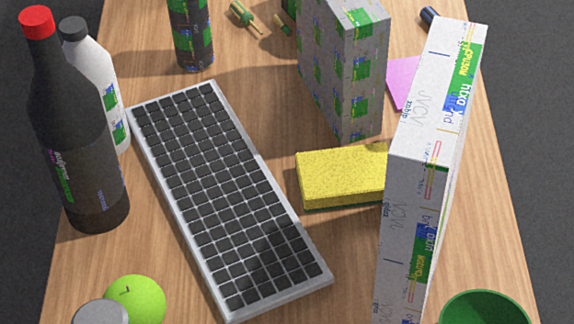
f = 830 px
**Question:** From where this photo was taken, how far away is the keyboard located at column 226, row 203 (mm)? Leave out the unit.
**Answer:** 994

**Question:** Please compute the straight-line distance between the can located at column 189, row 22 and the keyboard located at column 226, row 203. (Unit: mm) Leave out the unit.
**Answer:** 260

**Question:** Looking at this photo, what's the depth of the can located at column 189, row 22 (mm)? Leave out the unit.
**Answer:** 1096

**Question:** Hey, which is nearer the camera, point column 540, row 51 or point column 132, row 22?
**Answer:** point column 132, row 22

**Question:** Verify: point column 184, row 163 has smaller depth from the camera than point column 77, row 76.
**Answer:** no

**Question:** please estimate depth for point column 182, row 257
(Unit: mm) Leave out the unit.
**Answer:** 966

